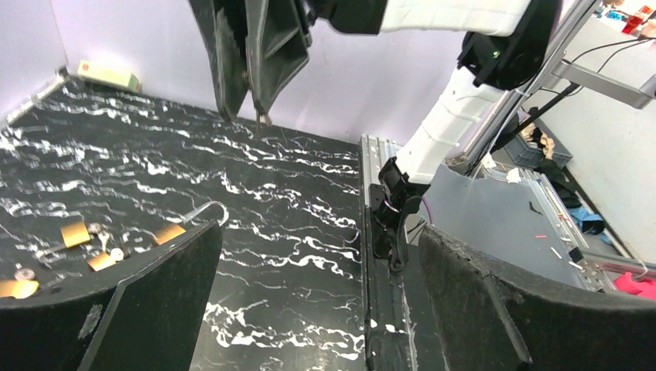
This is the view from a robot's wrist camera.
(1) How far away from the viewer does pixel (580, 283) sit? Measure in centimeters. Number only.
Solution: 72.0
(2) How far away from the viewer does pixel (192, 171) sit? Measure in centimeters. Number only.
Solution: 66.2
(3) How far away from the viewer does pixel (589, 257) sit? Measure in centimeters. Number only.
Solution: 75.4
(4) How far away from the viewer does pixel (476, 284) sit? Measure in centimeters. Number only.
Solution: 9.3
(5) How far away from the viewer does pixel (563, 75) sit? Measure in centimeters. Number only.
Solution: 70.5
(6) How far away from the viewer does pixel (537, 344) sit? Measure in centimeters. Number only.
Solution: 6.7
